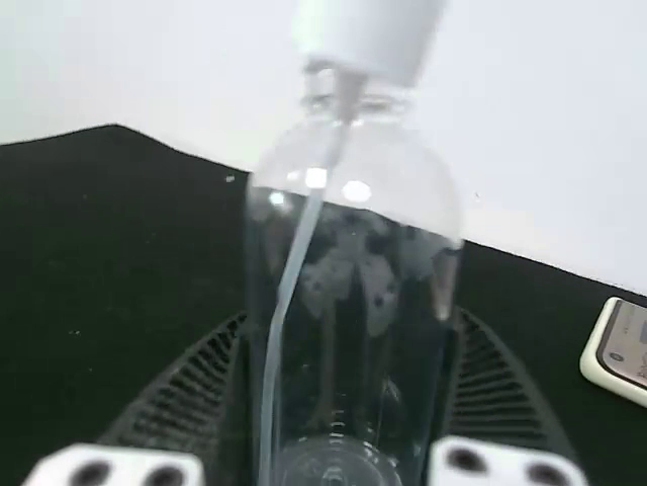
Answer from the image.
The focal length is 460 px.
the surface at (591, 23) depth estimate (cm): 24
far object the surface at (73, 241) vs the surface at (471, 166): surface at (471, 166)
line length the surface at (471, 166) to the surface at (591, 23) (cm): 10
true distance the surface at (625, 180) to the surface at (516, 140) (cm): 6
